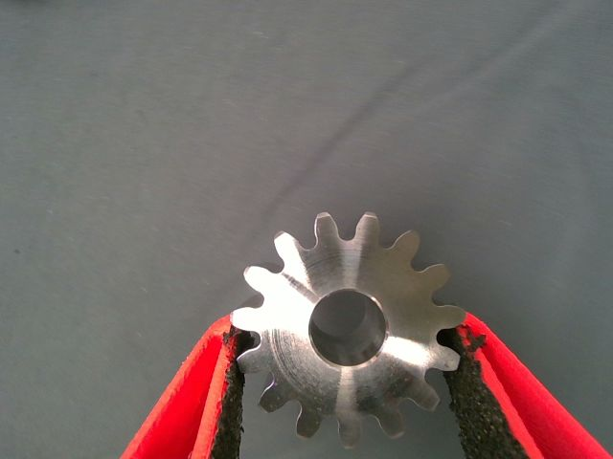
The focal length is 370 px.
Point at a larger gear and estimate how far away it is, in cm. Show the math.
Pixel: (358, 382)
Opposite edges: (311, 249), (397, 435)
Size in the image = sqrt((397 - 311)^2 + (435 - 249)^2) = 205 px
True size: about 4.1 cm
Distance from the camera = focal length * true size / size in the image = 370 * 4.1 / 205 = 7.4 cm
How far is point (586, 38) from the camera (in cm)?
15.3
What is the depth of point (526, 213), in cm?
16.2
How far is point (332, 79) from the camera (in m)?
0.160
